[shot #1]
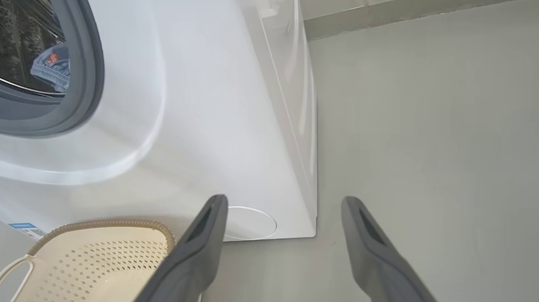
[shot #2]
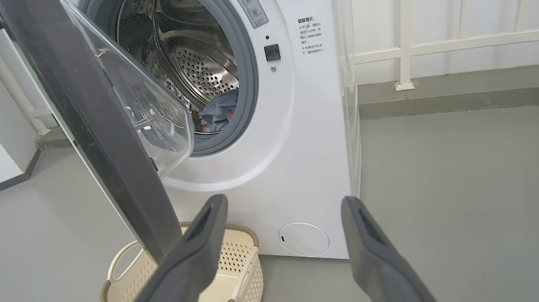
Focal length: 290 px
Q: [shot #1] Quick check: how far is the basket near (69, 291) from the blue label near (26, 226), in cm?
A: 14.8 centimeters
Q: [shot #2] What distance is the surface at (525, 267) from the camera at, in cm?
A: 47.0 centimeters
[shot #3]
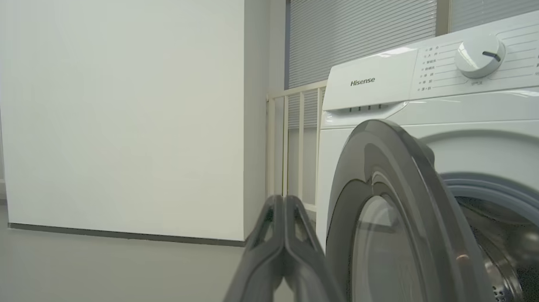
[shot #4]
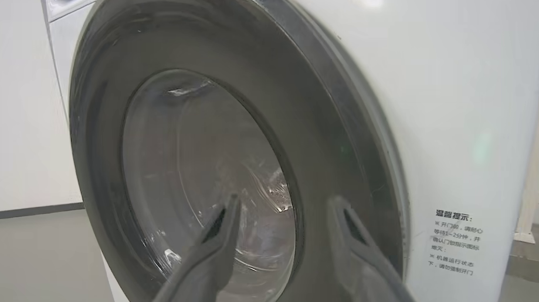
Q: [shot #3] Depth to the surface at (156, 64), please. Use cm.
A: 166.5 centimeters
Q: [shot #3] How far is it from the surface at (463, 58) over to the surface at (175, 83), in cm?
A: 155.0 centimeters
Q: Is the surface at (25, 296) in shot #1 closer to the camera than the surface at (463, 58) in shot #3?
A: No
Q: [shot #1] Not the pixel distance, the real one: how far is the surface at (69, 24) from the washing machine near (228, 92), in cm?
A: 14.6 centimeters
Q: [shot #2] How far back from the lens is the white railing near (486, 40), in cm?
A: 99.1 centimeters
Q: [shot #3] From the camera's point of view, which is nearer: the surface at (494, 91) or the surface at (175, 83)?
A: The surface at (494, 91)
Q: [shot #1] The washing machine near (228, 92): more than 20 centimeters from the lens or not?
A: Yes
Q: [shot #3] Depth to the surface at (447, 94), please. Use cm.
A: 37.7 centimeters
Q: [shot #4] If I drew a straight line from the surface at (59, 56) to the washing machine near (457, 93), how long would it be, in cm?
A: 48.7 centimeters
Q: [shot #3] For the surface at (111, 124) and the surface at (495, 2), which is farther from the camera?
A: The surface at (111, 124)
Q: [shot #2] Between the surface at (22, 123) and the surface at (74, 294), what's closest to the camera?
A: The surface at (74, 294)
